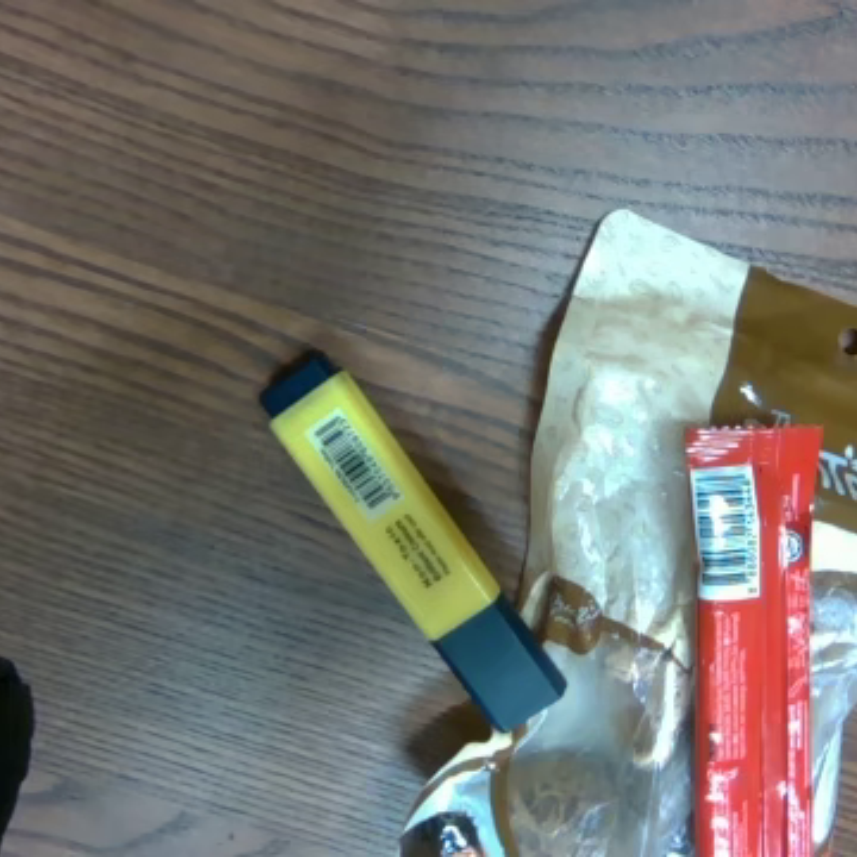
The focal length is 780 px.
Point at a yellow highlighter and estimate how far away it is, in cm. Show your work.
Location: (329, 427)
Edges: (289, 371), (532, 715)
Size in the image = √((532 − 289)² + (715 − 371)²) = 421 px
Actual size ≈ 11.7 cm
Distance from the camera = focal length × actual size / size in the image = 780 × 11.7 / 421 = 21.7 cm
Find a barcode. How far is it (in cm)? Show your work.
Location: (724, 508)
Edges: (722, 467), (732, 598)
Size in the image = √((732 − 722)² + (598 − 467)²) = 131 px
Actual size ≈ 3.2 cm
Distance from the camera = focal length × actual size / size in the image = 780 × 3.2 / 131 = 19.1 cm
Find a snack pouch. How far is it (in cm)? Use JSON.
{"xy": [698, 343], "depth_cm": 20.5}
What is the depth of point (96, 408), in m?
0.219
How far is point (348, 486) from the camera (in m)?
0.209
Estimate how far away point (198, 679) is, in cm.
23.6
